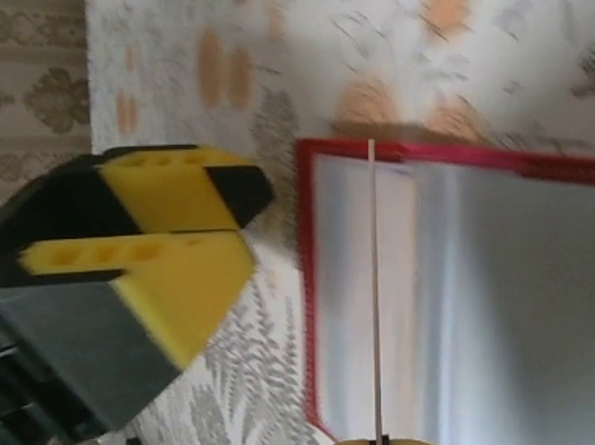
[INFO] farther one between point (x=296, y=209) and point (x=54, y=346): point (x=296, y=209)
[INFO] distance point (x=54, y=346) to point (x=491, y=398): 12.1 centimeters
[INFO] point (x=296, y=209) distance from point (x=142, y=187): 5.9 centimeters
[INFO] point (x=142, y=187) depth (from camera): 24.1 centimeters
